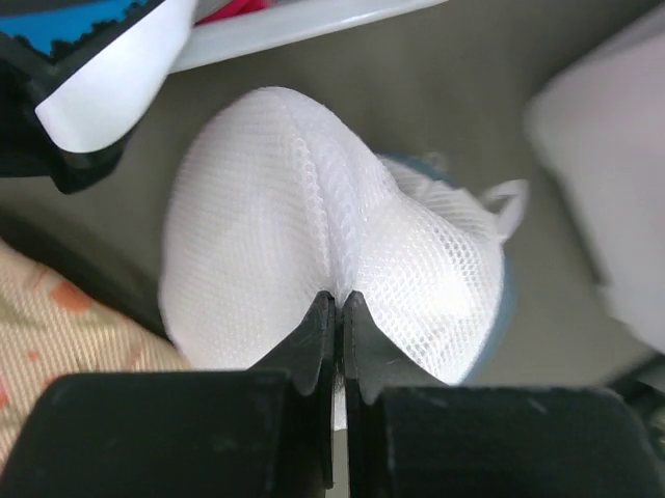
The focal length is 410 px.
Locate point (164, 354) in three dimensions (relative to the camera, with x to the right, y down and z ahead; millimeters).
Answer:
(-105, 64, 246)

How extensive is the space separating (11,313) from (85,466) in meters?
0.238

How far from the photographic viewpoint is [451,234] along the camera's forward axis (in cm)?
18.2

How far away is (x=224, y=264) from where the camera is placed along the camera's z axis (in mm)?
175

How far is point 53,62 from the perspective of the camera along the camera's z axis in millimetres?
116

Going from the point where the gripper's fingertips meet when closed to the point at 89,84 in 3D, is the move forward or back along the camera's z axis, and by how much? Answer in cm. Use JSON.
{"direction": "back", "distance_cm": 2.6}

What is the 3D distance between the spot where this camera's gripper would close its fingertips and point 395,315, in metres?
0.031

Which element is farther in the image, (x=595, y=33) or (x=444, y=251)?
(x=595, y=33)

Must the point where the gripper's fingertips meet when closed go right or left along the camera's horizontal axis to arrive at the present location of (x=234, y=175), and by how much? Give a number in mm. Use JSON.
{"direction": "left", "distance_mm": 44}

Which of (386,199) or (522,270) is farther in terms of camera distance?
(522,270)

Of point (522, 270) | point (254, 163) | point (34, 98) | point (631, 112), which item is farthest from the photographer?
point (522, 270)

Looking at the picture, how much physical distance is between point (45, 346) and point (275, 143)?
6.83 inches

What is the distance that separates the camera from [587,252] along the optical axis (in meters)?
0.318

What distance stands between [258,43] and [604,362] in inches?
14.37

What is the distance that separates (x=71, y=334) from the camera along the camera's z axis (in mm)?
218

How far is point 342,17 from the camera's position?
0.512 ft

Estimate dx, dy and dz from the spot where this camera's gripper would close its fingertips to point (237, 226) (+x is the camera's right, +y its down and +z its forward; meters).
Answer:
(-0.043, -0.029, 0.020)

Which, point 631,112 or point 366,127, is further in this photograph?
point 366,127

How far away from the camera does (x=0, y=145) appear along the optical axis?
13.0 cm

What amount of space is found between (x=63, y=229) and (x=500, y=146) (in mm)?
295

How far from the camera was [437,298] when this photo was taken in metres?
0.179

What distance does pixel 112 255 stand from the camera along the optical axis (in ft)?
0.841

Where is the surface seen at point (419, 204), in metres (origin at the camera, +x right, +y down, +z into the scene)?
(0.036, -0.020, 0.182)

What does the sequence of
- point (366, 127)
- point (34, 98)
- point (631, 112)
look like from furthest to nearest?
point (366, 127), point (631, 112), point (34, 98)

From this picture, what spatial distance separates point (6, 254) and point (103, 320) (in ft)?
0.191

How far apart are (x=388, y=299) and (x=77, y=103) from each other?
5.02 inches

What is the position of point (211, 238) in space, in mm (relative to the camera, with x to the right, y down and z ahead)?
(-56, -5, 180)
